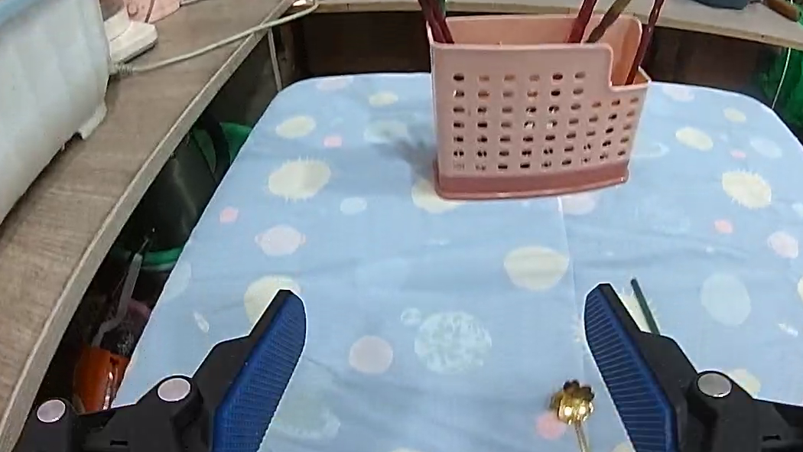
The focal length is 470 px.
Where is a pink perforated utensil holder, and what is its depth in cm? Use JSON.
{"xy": [531, 116], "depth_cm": 36.6}
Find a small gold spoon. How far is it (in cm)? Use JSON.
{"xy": [574, 399], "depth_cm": 25.9}
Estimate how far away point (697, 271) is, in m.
0.334
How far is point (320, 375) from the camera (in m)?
0.282
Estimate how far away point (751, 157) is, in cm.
45.3
